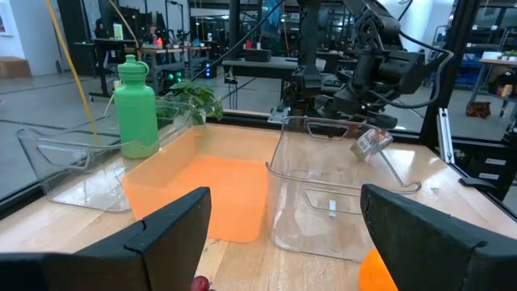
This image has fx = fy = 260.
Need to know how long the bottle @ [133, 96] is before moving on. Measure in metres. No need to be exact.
0.20
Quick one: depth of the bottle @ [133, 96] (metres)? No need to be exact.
0.48
